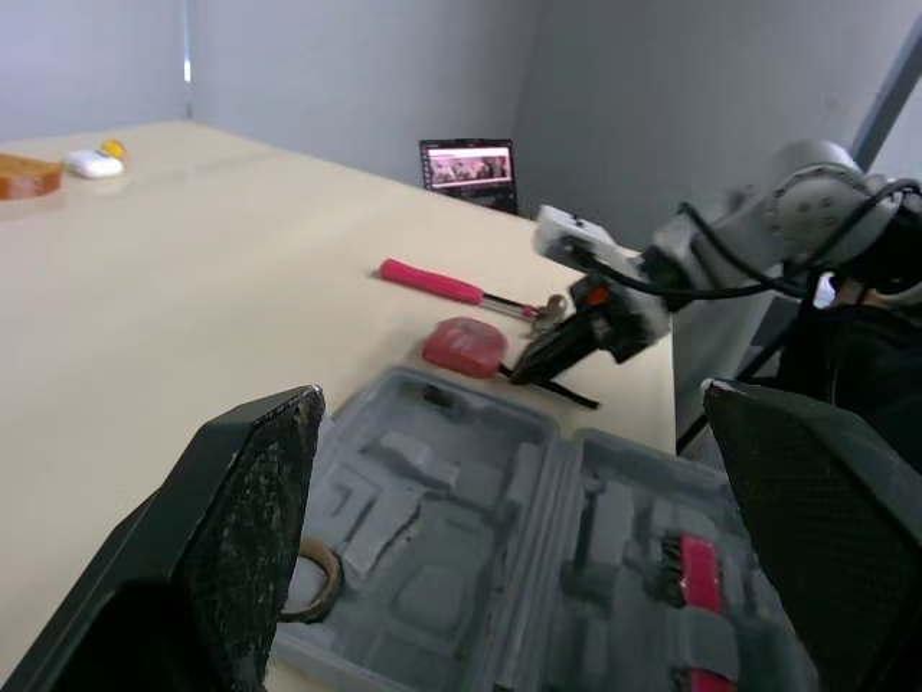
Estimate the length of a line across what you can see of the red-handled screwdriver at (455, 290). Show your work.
Actual size: about 14.8 cm
Opposite edges: (381, 267), (535, 315)
Size in the image = sqrt((535 - 381)^2 + (315 - 267)^2) = 161 px
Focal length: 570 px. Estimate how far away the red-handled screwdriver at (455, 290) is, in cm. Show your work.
Depth = focal length * actual size / size in the image = 570 * 14.8 / 161 = 52.4 cm
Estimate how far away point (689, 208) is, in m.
0.37
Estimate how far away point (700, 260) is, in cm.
36.2
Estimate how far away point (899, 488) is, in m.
0.06
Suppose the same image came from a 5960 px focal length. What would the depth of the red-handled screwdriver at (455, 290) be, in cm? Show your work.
Depth = focal length * actual size / size in the image = 5960 * 14.8 / 161 = 547.9 cm
